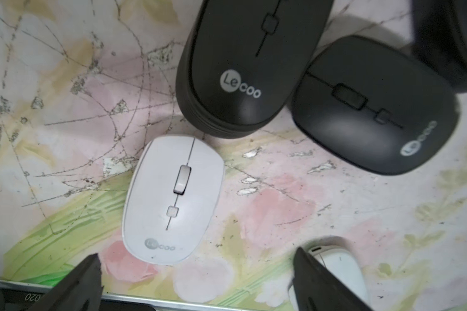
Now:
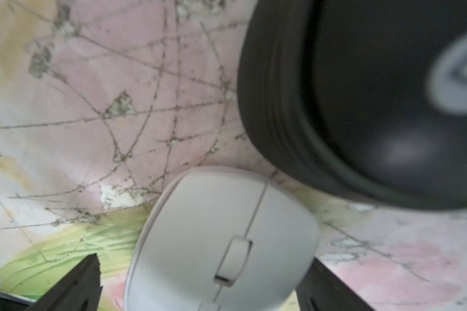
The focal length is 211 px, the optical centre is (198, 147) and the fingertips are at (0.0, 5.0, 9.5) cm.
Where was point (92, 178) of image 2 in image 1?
[99, 153]
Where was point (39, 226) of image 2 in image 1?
[54, 199]
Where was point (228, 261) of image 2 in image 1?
[179, 180]
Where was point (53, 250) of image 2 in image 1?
[61, 221]
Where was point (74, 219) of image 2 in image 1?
[83, 188]
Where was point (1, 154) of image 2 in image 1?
[39, 143]
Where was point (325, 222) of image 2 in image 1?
[234, 167]
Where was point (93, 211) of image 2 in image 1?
[97, 180]
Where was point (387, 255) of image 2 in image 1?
[271, 185]
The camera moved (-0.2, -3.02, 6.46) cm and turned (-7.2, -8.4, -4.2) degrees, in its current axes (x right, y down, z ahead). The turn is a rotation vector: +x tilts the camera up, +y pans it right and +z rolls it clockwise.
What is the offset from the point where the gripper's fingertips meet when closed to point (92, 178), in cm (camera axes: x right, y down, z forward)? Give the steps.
Same point in image 1: (99, 153)
Lens distortion: small
Without the rotation = (99, 153) rotated by (7.2, 8.4, 4.2) degrees = (135, 121)
Parallax in y = 121 - 178 = -57 px
Pixels from centre = 121 - 147 = -26 px
Depth = (focal length * move down - pixels from centre * move ahead) / parallax = (211 * (-3.02) - (-26) * 6.46) / (-57) = (-637.22 - (-167.96)) / (-57) = -469.26 / (-57) = 8.2 cm
Right of the camera = (x - centre x) * depth / focal length = (92 - 198) * 8.2 / 211 = -4.1 cm
Down from the camera = (y - centre y) * depth / focal length = (178 - 147) * 8.2 / 211 = 1.2 cm
Offset = (right, down, depth) - fingertips = (-4.1, 1.2, 8.2) - (0.0, 5.0, 9.5) = (-4.1, -3.8, -1.3) cm
Would the fingertips close on that exact spot? no
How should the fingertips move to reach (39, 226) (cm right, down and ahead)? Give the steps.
Same point in image 1: (54, 199)
Lens distortion: small
Without the rotation = (54, 199) rotated by (7.2, 8.4, 4.2) degrees = (96, 160)
Parallax in y = 160 - 226 = -66 px
Pixels from centre = 160 - 147 = 13 px
Depth = (focal length * move down - pixels from centre * move ahead) / parallax = (211 * (-3.02) - 13 * 6.46) / (-66) = (-637.22 - 83.98) / (-66) = -721.2 / (-66) = 10.9 cm
Right of the camera: about -8.2 cm
Down from the camera: about 3.9 cm
Offset = (right, down, depth) - fingertips = (-8.2, 3.9, 10.9) - (0.0, 5.0, 9.5) = (-8.2, -1.1, 1.4) cm
Would the fingertips close on that exact spot? no
